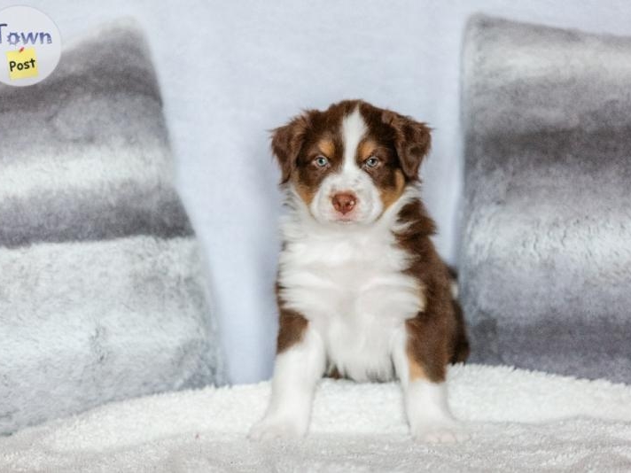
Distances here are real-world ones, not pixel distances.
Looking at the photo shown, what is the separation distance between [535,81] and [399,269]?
4.15 ft

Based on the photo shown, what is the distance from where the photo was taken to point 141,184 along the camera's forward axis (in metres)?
3.78

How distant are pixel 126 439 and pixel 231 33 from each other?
2.03 meters

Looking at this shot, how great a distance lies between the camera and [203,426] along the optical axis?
10.8 feet

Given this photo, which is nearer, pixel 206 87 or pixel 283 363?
pixel 283 363

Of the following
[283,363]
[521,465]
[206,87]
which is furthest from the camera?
[206,87]

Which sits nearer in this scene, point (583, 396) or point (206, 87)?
point (583, 396)

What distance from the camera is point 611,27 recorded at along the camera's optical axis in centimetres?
395

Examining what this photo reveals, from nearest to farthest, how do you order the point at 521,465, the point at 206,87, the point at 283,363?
the point at 521,465
the point at 283,363
the point at 206,87

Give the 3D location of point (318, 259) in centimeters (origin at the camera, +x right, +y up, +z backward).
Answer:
(1, -10, -336)

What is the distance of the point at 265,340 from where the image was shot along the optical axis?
164 inches

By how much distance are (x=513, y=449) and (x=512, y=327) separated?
3.41ft

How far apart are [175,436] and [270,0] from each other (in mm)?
2185

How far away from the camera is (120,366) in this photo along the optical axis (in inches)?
146

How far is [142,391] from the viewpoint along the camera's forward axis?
3746mm

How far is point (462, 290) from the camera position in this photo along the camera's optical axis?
3993 mm

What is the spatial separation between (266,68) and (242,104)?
0.71 feet

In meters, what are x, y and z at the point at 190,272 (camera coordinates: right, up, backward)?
(-0.60, -0.17, -3.91)

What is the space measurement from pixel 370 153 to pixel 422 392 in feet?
3.18

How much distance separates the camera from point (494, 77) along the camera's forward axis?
394 cm

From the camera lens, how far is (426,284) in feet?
10.7

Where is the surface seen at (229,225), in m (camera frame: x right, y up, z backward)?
(-0.44, 0.06, -4.10)
